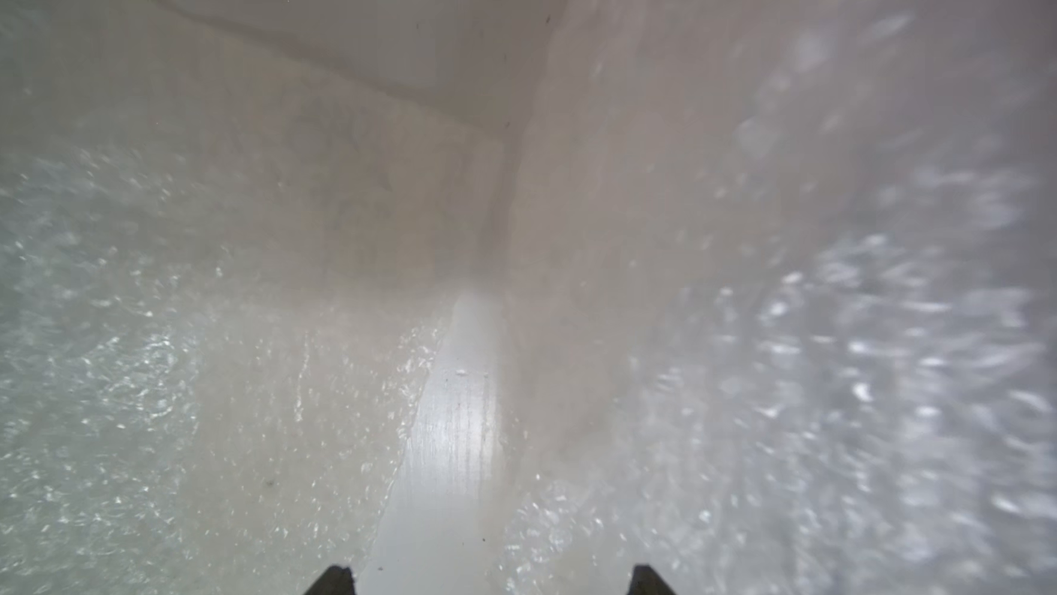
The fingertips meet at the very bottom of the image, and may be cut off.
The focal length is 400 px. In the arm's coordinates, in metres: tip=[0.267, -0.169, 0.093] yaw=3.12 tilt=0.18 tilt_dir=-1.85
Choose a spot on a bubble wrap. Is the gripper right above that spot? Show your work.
Bubble wrap: at (199, 221)
Going straight down, the gripper lands at: (481, 423)
Gap right in the image ~ -0.102 m
Gap up in the image ~ 0.079 m
Image right, in the arm's axes = (cos(yaw), sin(yaw)) = (cos(3.12), sin(3.12)) = (-1.000, 0.022)
Image up, in the arm's axes = (-sin(yaw), cos(yaw)) = (-0.022, -1.000)
Move = gap right * image right + gap up * image up = -0.102 * (-1.000, 0.022) + 0.079 * (-0.022, -1.000) = (0.100, -0.081) m
Goal = tip + move = (0.267, -0.169) + (0.100, -0.081) = (0.367, -0.250) m
Distance to move = sqrt(0.100**2 + (-0.081)**2) = 0.129 m
Lined up (within 0.02 m)? 0.129 >= 0.02, so no
